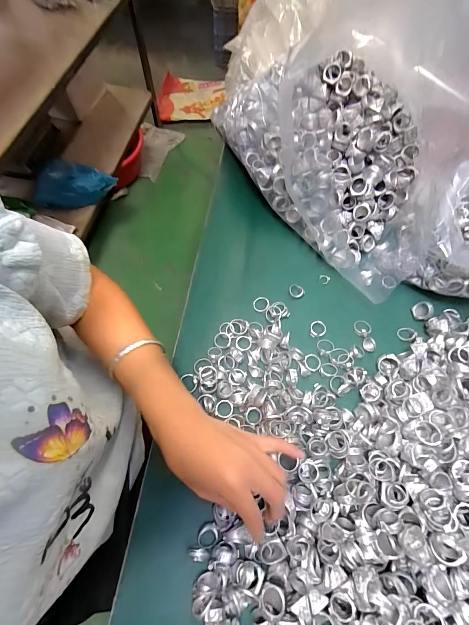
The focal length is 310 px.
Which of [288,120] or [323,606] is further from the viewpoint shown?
[288,120]

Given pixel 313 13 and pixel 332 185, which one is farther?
pixel 313 13

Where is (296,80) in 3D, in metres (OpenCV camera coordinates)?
(0.093, -0.346, 0.461)

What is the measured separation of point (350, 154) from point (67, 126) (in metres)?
1.414

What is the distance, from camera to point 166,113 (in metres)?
1.780

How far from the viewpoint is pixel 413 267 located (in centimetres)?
44.2

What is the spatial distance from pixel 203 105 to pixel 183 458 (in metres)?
1.810

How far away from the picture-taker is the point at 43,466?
19.1 centimetres

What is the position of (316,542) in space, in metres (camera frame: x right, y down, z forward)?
(0.082, 0.229, 0.308)

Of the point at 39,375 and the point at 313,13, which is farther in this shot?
the point at 313,13

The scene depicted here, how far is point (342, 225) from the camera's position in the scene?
1.530 ft

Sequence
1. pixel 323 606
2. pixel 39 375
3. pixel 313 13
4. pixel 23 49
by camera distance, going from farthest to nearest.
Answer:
pixel 23 49 > pixel 313 13 > pixel 323 606 > pixel 39 375

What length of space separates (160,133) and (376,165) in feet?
4.732

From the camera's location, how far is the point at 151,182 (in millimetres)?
1489

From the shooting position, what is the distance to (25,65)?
104.9cm

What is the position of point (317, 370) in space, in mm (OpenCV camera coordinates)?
(108, 75, 401)

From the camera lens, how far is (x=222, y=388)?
1.263 ft

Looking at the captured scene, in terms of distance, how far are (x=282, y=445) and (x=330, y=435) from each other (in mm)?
85

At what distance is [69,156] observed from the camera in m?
1.383

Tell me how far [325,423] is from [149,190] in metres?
1.424

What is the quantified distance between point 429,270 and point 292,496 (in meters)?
0.345

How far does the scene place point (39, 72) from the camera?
104.6cm

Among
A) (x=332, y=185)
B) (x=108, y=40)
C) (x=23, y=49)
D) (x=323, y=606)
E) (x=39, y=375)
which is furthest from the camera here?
(x=108, y=40)
